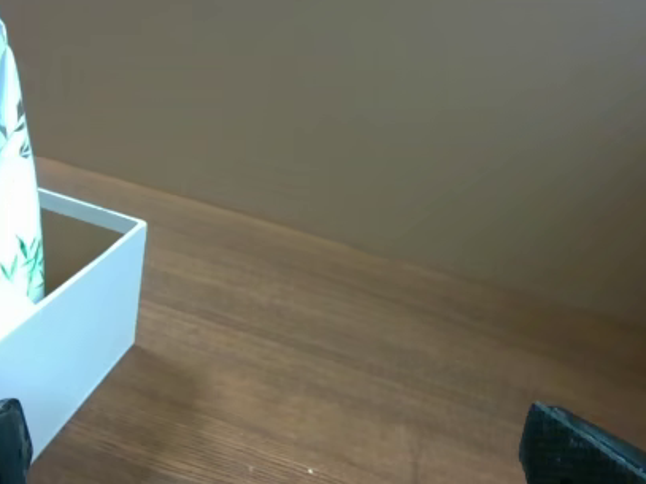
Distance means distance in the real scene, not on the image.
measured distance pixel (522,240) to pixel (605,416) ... 21.6 centimetres
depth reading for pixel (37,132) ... 62.4 centimetres
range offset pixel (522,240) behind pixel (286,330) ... 16.6 centimetres
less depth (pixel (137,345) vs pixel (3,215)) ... pixel (3,215)
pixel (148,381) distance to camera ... 34.8 centimetres
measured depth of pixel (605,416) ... 45.7 centimetres
